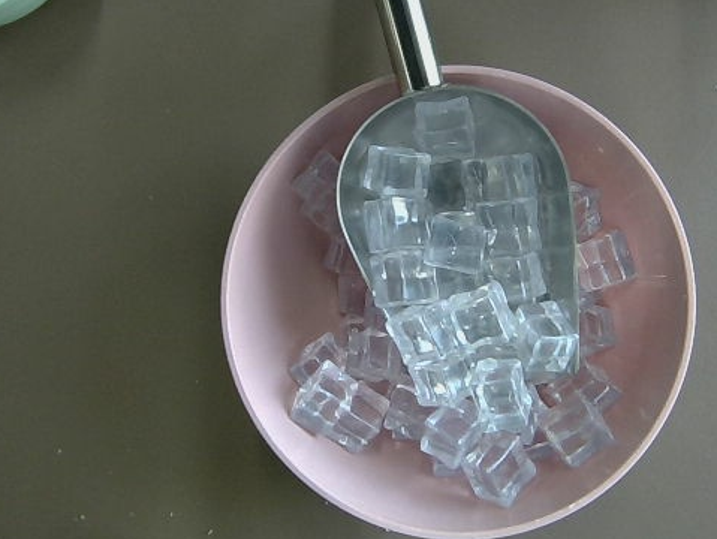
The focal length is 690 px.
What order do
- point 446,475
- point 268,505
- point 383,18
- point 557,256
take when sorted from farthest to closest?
1. point 268,505
2. point 446,475
3. point 557,256
4. point 383,18

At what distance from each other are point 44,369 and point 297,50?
233mm

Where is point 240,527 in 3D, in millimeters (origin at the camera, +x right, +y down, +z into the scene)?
(-65, 143, 395)

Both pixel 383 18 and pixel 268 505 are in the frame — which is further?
pixel 268 505

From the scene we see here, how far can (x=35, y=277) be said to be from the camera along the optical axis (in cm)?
40.8

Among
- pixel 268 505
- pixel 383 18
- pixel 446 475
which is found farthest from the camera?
pixel 268 505

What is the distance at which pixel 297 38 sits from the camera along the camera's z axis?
395 millimetres

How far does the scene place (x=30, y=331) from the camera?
0.41 meters

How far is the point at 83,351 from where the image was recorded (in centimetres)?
40.5

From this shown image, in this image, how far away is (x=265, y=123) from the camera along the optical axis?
0.40 metres

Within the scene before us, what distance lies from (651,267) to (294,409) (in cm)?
17.5

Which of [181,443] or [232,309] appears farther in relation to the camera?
[181,443]

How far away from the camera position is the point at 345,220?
30.2 cm

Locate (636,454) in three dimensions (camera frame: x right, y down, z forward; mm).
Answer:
(114, 75, 282)

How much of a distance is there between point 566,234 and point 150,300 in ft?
0.78

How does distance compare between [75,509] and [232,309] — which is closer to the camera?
[232,309]

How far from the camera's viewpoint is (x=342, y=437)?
12.89 inches

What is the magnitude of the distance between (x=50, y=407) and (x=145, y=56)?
209 mm

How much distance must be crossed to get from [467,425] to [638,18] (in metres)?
0.25

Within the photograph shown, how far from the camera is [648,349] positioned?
30.9cm

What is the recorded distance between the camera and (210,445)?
39.7 centimetres

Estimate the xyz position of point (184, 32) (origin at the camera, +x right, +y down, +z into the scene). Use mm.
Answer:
(-101, -138, 401)
